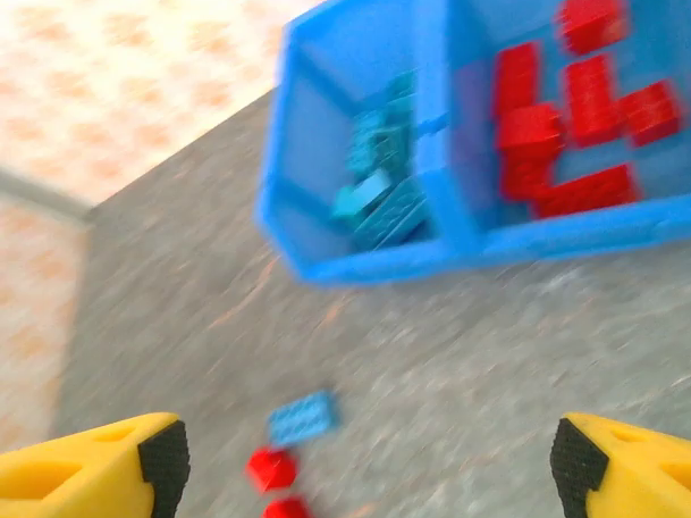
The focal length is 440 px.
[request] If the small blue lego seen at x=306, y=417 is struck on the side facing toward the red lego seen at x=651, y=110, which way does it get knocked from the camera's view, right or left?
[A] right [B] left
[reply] [B]
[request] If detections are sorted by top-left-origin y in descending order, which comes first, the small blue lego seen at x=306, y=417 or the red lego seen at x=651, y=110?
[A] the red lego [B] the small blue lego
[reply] [B]
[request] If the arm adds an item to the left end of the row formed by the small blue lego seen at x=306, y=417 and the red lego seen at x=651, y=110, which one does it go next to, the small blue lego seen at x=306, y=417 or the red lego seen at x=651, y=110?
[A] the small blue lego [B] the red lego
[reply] [A]
